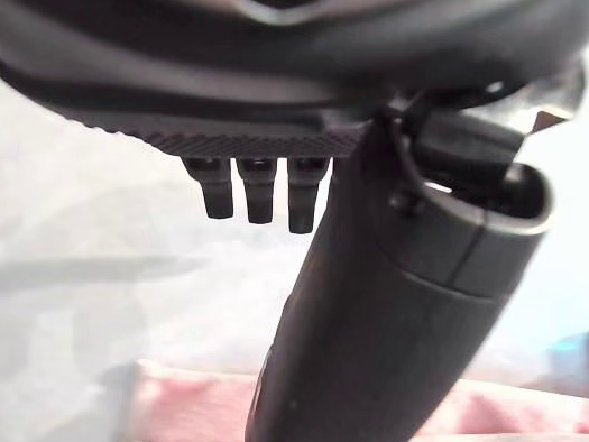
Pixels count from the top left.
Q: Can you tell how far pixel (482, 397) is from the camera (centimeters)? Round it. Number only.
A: 20
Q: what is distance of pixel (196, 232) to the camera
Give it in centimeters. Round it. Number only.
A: 24
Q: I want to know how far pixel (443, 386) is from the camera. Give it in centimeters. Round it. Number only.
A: 6
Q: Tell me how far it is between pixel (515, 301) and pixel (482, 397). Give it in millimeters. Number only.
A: 62
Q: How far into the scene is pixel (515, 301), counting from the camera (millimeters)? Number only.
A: 209
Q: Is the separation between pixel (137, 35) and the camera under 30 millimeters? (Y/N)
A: N.
